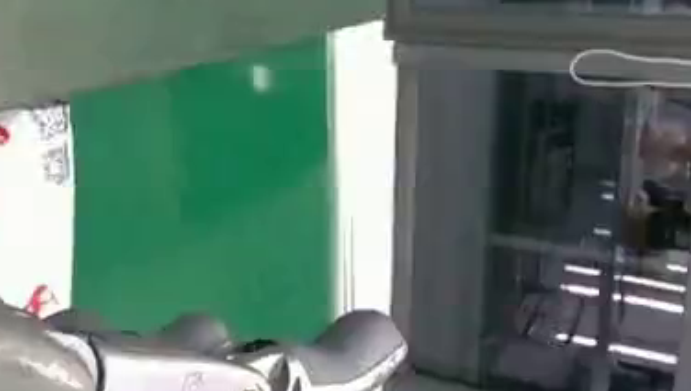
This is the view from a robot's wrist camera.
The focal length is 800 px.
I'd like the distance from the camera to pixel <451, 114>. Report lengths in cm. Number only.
268.9

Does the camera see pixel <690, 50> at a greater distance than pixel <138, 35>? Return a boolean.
true

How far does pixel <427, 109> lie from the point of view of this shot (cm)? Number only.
266.9

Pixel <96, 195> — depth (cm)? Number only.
50.8

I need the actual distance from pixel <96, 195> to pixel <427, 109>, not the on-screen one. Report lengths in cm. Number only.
221.9

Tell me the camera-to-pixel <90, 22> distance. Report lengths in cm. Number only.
42.6

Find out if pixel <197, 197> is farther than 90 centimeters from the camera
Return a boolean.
false

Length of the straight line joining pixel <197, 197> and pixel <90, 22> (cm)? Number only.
22.9

